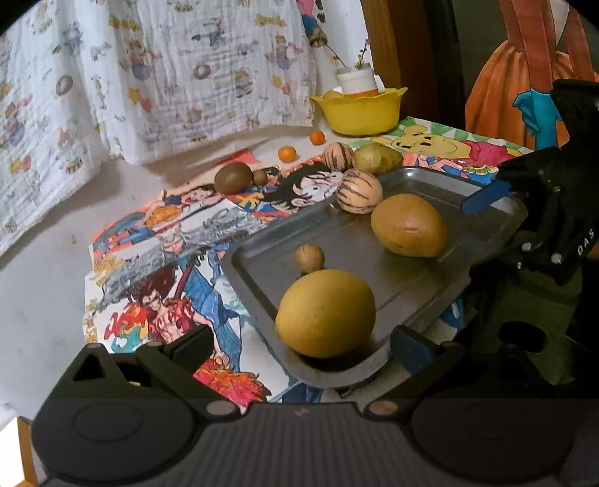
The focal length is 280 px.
Tell me the width of the yellow-green fruit at x=327, y=311 in the real world.
A: 0.175 m
B: 0.102 m
C: 0.298 m
D: 0.060 m
Answer: D: 0.060 m
how far apart the metal tray at x=412, y=291 and the yellow-green fruit at x=327, y=311
A: 0.220 m
B: 0.100 m
C: 0.046 m
Answer: B: 0.100 m
When you look at this photo, can you tell me which of the two, the metal tray at x=412, y=291 or the cartoon-print cloth at x=100, y=80, is positioned farther away from the camera that took it?
A: the cartoon-print cloth
B: the metal tray
Answer: A: the cartoon-print cloth
Say which is more distant from the camera: the yellow-green fruit at x=327, y=311 or the yellow bowl at x=365, y=115.
A: the yellow bowl
B: the yellow-green fruit
Answer: A: the yellow bowl
